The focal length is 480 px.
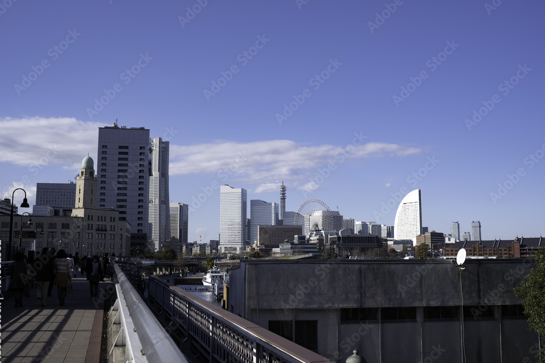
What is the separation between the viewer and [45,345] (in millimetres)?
10052

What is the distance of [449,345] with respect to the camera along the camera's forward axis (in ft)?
80.8

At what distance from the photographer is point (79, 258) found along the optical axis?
54.0 m

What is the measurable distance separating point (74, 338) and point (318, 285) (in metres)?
14.7

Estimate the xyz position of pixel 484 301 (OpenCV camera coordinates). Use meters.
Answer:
(11.23, 6.39, 25.57)

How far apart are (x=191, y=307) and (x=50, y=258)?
9555 millimetres

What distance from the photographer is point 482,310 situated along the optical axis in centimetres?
2560

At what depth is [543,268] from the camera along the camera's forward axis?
2667 centimetres

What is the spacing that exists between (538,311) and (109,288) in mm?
21916

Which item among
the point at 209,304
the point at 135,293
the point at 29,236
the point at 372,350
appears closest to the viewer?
the point at 135,293

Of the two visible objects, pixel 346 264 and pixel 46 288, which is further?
pixel 346 264

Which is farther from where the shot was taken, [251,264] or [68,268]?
[251,264]

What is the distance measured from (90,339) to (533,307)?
22569 mm

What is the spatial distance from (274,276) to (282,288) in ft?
2.24

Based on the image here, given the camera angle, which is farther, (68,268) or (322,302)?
(322,302)

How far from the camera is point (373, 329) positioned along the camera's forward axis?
78.7ft

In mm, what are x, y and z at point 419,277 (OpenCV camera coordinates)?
(7669, 5028, 25062)

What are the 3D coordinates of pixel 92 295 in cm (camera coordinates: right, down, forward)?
(-788, 498, 2101)

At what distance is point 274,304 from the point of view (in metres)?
23.5

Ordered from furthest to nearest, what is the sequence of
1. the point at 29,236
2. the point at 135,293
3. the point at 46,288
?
the point at 29,236, the point at 46,288, the point at 135,293

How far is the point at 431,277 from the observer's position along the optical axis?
25.2 m

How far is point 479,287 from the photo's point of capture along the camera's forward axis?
25677 mm

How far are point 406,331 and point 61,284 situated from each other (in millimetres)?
16411
